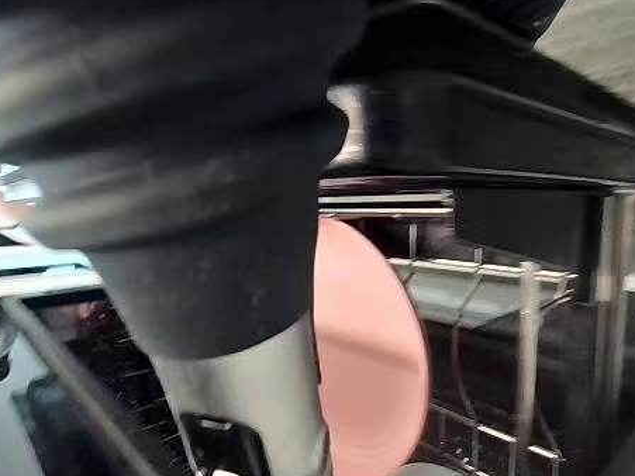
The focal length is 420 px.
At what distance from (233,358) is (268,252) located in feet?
0.060

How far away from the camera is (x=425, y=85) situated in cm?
6.4

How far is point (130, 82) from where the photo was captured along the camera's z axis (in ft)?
0.139

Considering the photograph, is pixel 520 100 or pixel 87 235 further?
pixel 520 100

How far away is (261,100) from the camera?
0.165 ft

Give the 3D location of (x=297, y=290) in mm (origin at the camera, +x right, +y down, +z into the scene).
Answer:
(-3, 8, 66)

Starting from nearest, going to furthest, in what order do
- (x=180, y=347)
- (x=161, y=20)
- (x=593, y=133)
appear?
(x=161, y=20), (x=180, y=347), (x=593, y=133)

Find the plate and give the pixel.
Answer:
(371, 364)

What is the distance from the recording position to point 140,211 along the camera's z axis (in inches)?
1.96

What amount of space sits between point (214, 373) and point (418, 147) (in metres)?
0.047

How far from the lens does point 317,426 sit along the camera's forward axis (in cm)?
7.6

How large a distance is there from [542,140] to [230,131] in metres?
0.059

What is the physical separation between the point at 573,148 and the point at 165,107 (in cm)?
8.3

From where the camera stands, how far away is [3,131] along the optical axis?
4.3 cm

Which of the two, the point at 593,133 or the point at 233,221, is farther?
the point at 593,133

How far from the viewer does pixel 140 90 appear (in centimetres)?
4.3

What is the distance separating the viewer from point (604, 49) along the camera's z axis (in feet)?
1.922

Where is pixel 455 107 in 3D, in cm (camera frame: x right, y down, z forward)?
(2.0, -1.9, 6.6)
